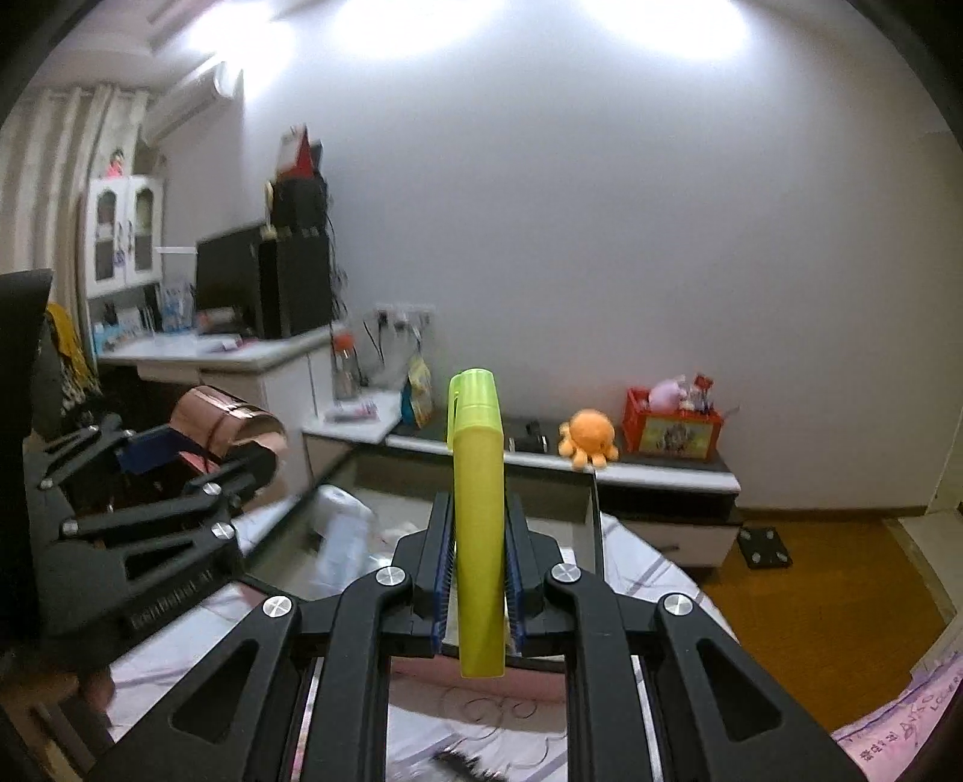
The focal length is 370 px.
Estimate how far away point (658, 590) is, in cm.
27.9
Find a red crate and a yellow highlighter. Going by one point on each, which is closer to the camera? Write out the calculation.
Red crate: at (687, 435), depth: about 106.3 cm
Yellow highlighter: at (473, 414), depth: about 11.7 cm
Comparison: 11.7 < 106.3
Closer: yellow highlighter
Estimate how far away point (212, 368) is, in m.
0.968
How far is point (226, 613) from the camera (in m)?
0.231
